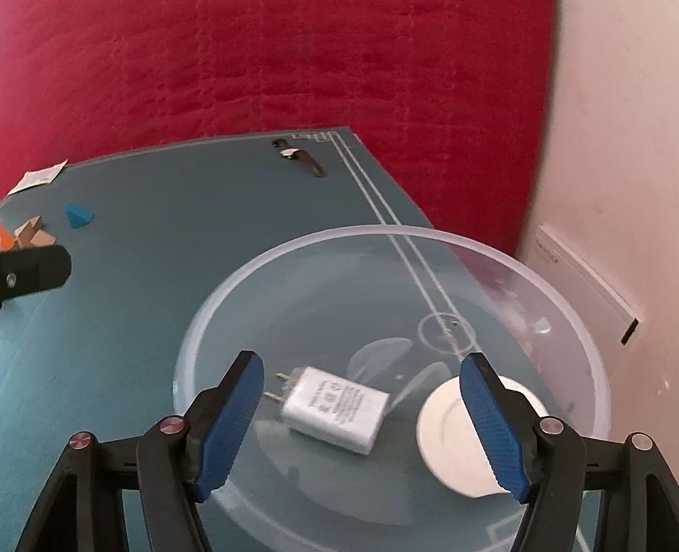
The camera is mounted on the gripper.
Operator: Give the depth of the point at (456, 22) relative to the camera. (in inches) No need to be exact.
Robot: Roughly 21 in
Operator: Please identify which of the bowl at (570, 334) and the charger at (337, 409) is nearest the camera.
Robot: The charger
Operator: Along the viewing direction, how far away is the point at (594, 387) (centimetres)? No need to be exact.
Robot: Roughly 13 cm
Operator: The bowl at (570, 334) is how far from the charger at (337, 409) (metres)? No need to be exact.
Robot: Roughly 0.14 m
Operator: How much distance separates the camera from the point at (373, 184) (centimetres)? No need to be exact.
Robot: Roughly 40 cm
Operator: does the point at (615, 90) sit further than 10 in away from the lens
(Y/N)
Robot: Y
